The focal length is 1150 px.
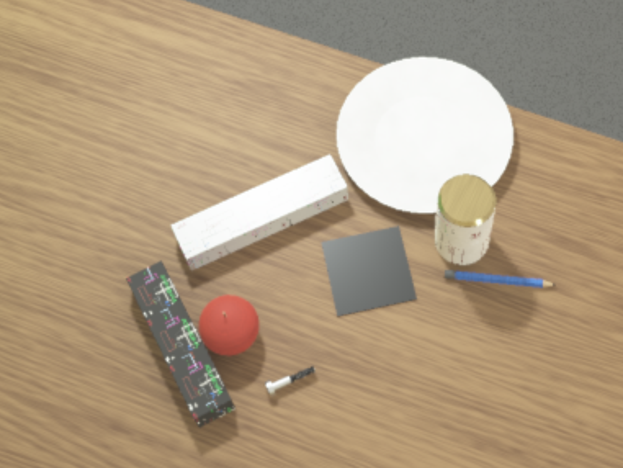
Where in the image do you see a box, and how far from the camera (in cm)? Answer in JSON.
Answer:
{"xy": [180, 344], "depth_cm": 132.9}

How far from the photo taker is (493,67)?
228.9cm

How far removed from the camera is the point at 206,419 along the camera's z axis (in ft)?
4.317

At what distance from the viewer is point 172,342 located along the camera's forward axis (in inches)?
52.39

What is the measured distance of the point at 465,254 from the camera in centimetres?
134.9

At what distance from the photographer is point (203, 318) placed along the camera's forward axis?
4.342ft

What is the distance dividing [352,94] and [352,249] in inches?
8.12

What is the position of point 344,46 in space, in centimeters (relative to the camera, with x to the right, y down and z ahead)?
(6.6, -38.1, 233.2)

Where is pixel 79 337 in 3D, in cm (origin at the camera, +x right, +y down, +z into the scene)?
(-27.0, 12.1, 138.2)

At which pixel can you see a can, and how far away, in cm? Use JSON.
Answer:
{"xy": [465, 218], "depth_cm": 127.5}

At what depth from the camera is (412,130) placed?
4.779 ft

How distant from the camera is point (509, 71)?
2284mm

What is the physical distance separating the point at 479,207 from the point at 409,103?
0.244 meters

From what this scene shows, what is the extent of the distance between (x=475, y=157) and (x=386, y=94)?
0.143 m

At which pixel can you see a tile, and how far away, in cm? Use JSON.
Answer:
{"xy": [368, 270], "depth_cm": 138.7}

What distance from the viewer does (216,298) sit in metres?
1.335
